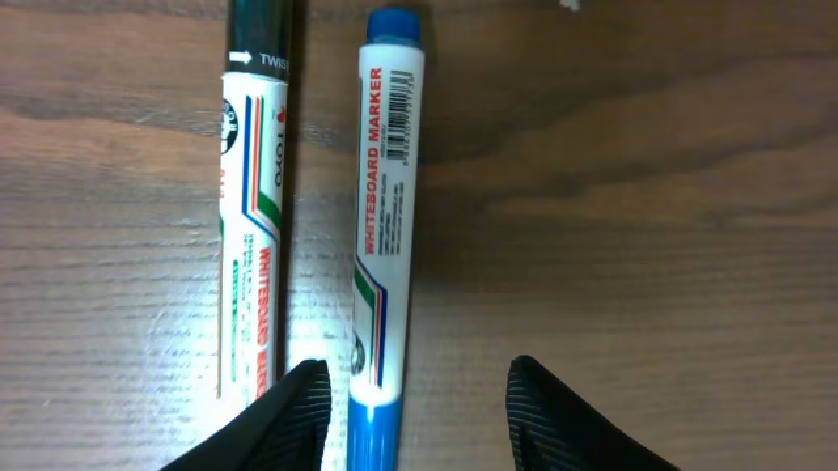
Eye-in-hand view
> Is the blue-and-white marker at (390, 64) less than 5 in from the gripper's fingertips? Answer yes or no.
yes
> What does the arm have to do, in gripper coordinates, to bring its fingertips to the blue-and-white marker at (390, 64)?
left: 0.2 in; up: 2.6 in; forward: 1.4 in
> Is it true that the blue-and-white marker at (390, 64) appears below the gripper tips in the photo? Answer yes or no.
no
